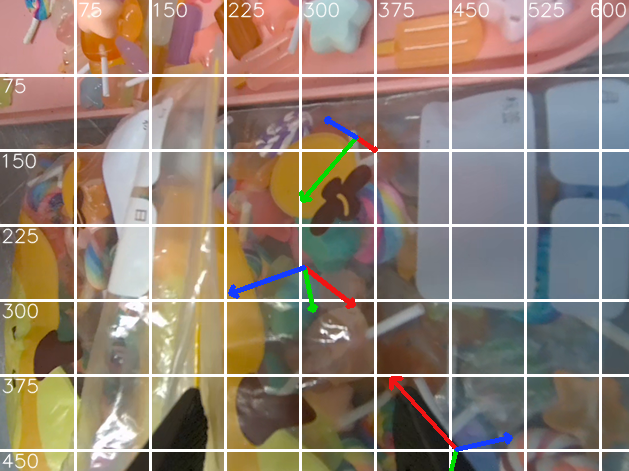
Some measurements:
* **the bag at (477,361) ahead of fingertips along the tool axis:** 2.3 centimetres
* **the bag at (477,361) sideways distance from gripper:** 5.4 centimetres right
